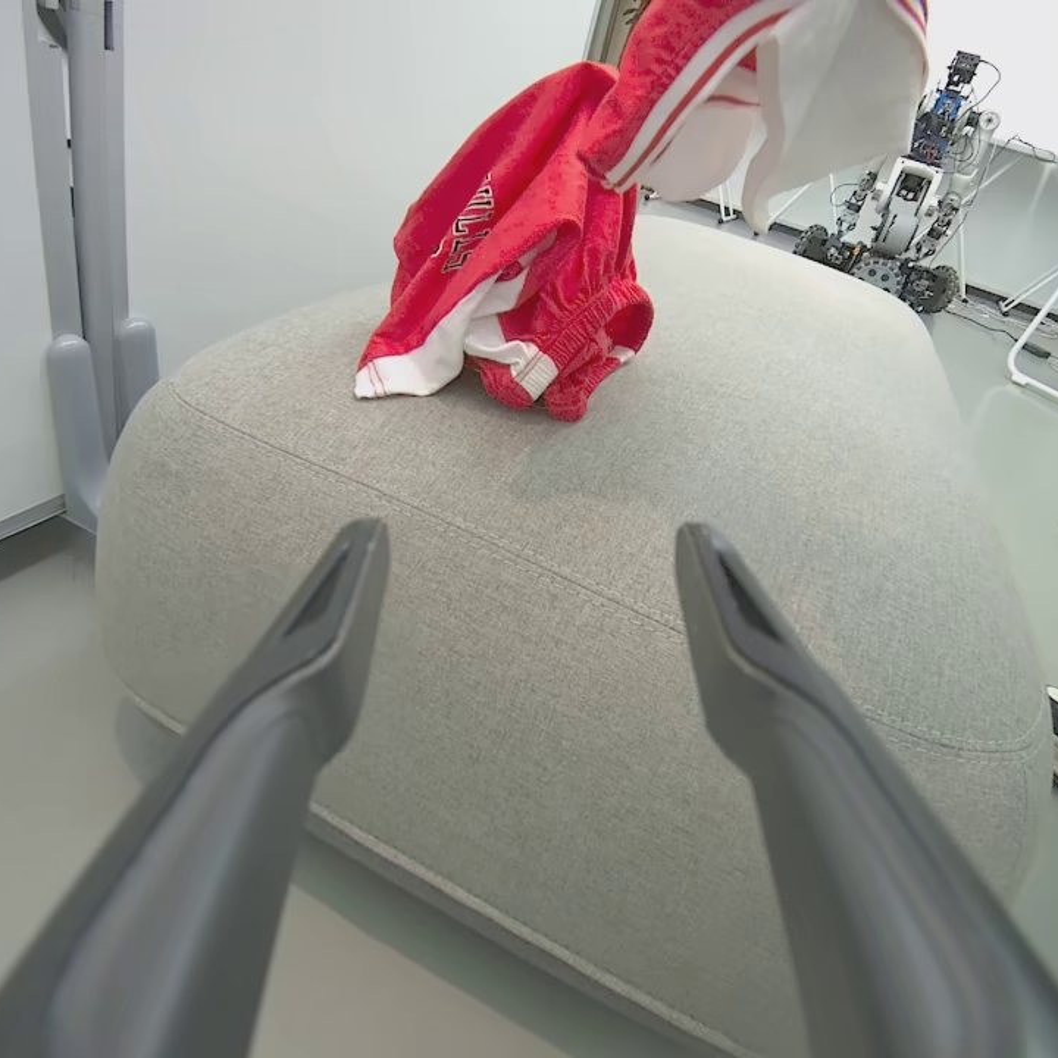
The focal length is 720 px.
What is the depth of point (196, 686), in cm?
43.5
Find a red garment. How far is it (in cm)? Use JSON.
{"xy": [519, 296], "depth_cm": 38.0}
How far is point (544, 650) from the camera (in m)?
0.339
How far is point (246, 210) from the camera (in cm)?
74.6
